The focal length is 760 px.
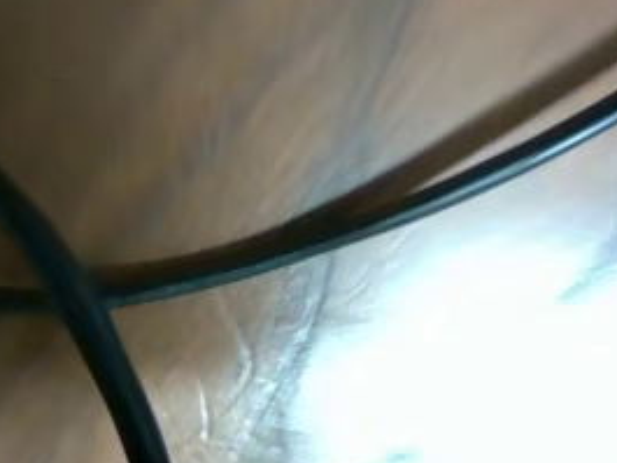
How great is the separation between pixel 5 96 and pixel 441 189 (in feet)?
0.230

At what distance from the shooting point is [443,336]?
5.16 inches

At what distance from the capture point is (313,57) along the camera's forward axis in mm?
119

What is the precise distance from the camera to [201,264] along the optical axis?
123 mm

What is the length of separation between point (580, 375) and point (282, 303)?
52mm

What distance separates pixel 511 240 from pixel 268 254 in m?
0.039

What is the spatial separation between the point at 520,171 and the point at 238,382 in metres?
0.056

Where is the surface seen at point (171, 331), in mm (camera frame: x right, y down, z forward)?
(-23, 17, 125)

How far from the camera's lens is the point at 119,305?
0.123m

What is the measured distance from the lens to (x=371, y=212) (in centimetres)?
12.5

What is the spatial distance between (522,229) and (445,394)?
0.099ft

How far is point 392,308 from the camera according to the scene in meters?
0.129

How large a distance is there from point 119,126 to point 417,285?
5.5 centimetres

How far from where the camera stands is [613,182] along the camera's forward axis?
0.424ft

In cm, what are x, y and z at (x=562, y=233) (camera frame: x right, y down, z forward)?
(4.0, 0.1, 13.0)

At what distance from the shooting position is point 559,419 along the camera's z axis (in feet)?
0.449

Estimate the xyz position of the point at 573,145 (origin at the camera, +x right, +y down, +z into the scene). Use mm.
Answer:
(40, -13, 127)

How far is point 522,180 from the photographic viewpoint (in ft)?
0.418
